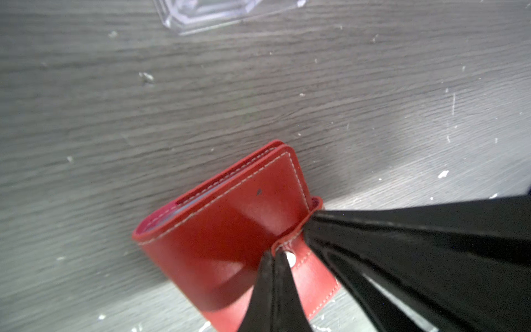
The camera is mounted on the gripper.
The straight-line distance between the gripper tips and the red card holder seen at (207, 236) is 3.8 centimetres.
